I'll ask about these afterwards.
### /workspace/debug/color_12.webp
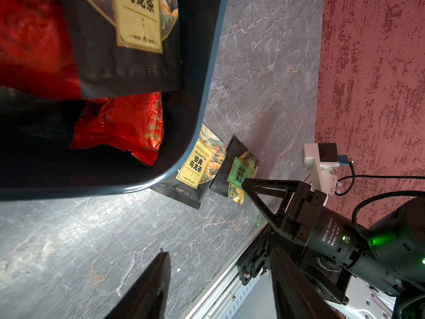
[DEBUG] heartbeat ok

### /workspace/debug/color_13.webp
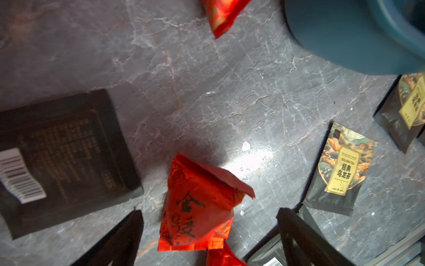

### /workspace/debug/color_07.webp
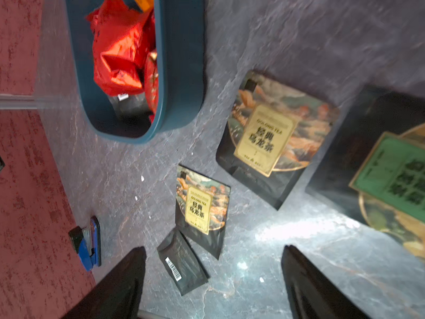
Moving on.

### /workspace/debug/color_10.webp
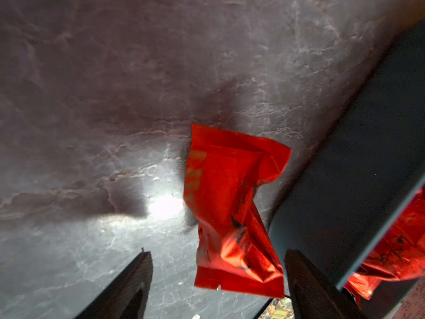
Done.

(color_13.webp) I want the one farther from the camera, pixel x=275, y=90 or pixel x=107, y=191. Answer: Probably pixel x=275, y=90.
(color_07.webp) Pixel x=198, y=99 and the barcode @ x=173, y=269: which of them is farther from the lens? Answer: Probably the barcode @ x=173, y=269.
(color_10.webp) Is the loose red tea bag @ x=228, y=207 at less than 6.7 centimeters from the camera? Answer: no
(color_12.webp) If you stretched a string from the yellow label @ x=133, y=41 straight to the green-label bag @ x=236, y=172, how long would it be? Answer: It's about 21 centimeters.
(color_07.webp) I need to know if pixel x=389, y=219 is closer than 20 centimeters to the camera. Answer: yes
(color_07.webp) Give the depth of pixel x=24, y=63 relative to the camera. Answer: Roughly 55 centimeters.
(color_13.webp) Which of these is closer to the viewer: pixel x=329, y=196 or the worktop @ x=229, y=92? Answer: Going with the worktop @ x=229, y=92.
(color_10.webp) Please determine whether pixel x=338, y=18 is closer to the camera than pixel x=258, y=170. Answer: no
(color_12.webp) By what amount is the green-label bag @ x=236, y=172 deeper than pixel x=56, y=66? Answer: 20 centimeters, approximately.
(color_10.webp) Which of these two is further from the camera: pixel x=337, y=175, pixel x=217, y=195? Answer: That would be pixel x=337, y=175.
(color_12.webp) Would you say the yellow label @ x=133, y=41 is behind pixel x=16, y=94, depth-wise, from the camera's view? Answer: no
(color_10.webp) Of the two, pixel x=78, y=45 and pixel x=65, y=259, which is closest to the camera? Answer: Pixel x=78, y=45 is closer to the camera.
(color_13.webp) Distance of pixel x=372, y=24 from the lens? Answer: About 8 centimeters from the camera.
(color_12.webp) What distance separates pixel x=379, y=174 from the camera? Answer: Around 46 centimeters.
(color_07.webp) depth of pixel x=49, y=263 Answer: Around 59 centimeters.
